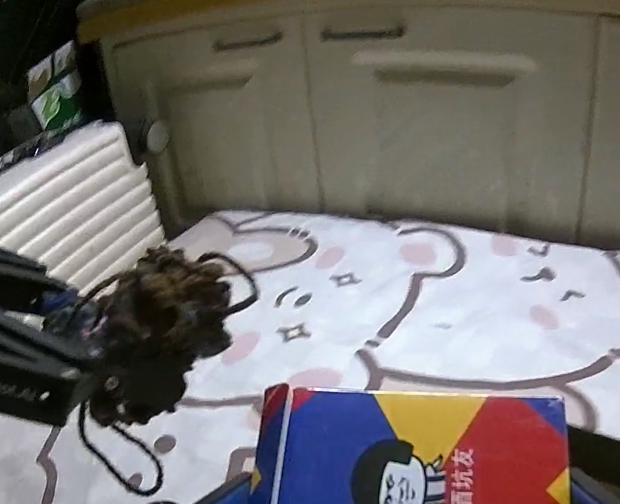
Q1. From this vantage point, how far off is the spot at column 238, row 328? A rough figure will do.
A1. 0.54 m, roughly.

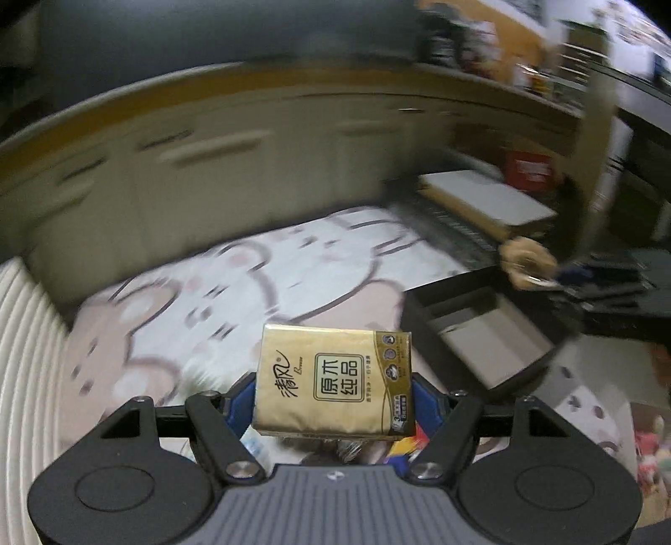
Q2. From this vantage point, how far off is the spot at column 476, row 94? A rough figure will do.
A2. 0.66 m, roughly.

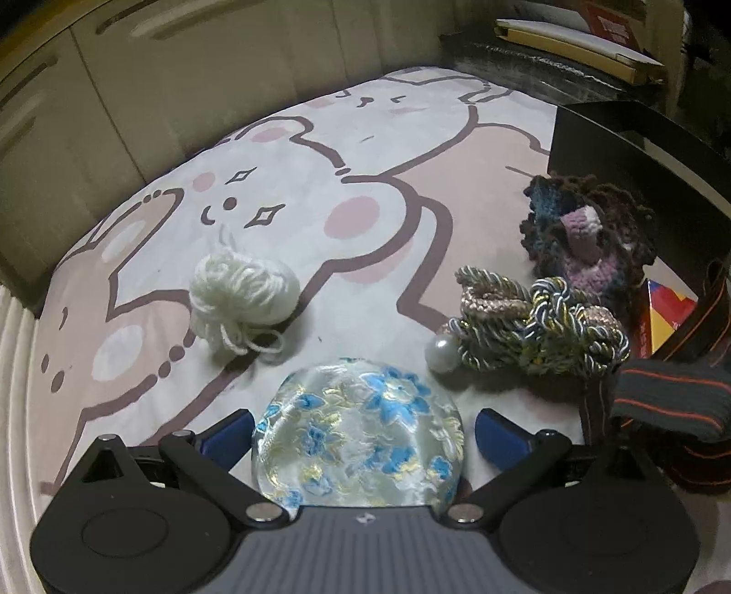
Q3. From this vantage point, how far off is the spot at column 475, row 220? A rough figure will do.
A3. 0.22 m, roughly.

